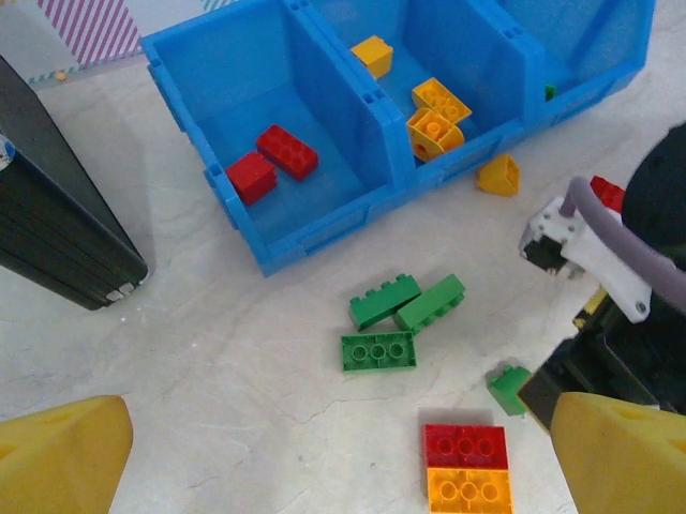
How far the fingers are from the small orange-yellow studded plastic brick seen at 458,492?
28.8 cm
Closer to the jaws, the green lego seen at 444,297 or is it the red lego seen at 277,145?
the green lego
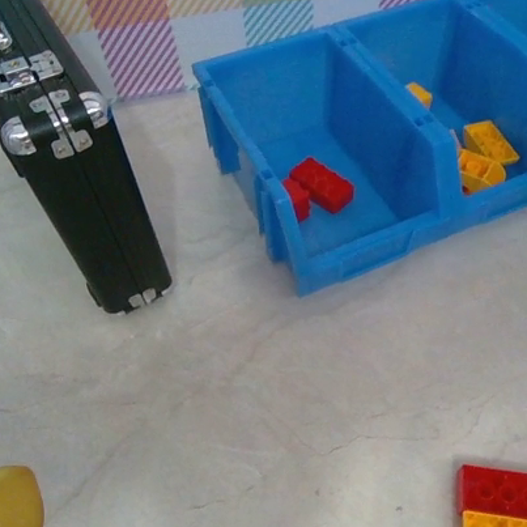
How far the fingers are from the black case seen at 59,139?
28.0 cm
